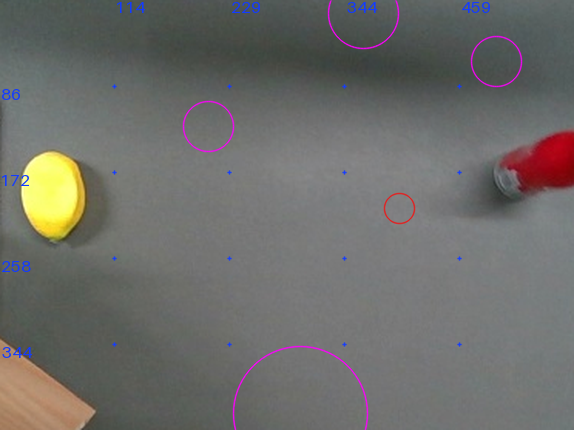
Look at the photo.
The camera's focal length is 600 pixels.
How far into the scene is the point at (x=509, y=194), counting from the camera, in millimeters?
633 mm
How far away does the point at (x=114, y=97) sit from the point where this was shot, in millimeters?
637 mm
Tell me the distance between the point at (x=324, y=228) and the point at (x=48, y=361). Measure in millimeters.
321 mm
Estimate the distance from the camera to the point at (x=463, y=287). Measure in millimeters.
638 mm
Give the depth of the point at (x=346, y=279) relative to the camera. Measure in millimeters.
634 mm
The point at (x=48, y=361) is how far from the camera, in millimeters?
618 mm
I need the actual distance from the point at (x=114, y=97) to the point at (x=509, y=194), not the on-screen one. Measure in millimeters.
428 mm
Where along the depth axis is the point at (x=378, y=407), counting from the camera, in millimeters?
626 mm
